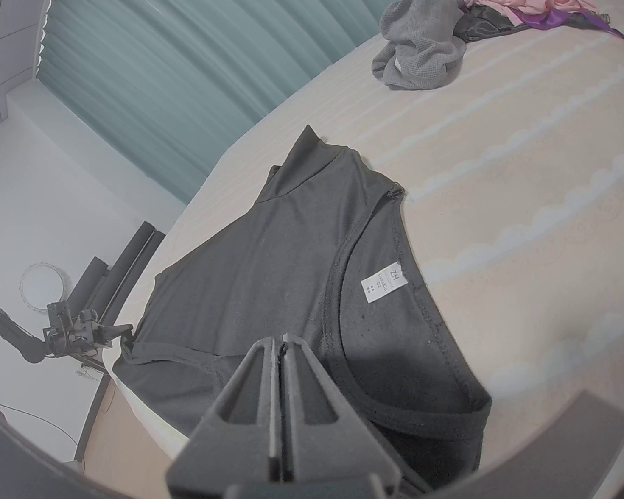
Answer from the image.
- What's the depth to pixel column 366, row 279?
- 170 mm
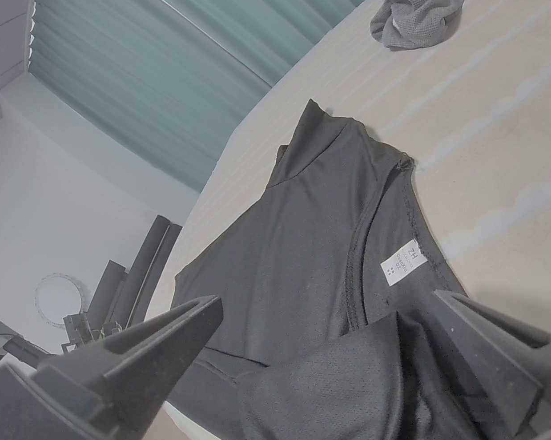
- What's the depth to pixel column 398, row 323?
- 118 mm
